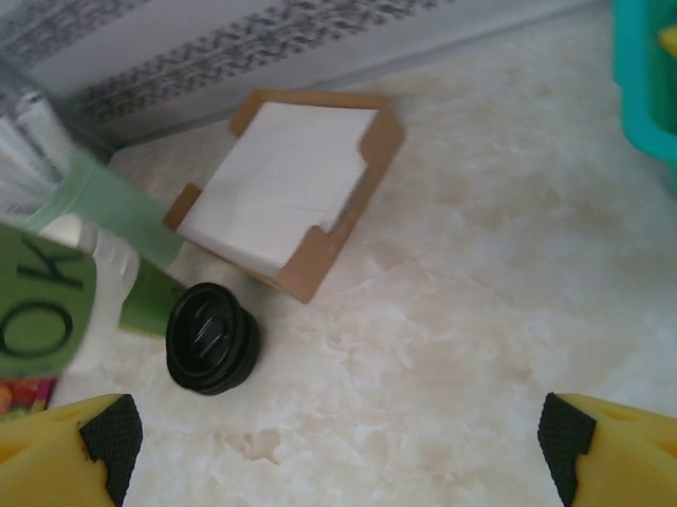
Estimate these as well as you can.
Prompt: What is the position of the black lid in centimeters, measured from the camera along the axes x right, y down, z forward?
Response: (-11.7, 7.2, 38.7)

